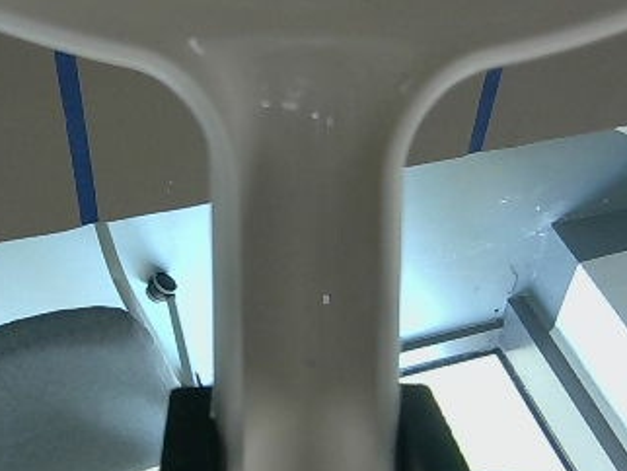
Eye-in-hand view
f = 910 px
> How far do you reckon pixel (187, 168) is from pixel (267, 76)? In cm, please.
The straight-line distance between pixel (187, 168) and pixel (267, 76) is 37.0 cm.
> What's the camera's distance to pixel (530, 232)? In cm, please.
Pixel (530, 232) sits 220.9 cm from the camera.
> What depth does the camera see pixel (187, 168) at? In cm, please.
Measured from the camera, pixel (187, 168) is 50.3 cm away.
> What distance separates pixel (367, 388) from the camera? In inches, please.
From the lens, pixel (367, 388) is about 5.4 in away.
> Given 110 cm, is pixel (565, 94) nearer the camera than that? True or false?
True
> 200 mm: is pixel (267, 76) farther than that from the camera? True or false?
False
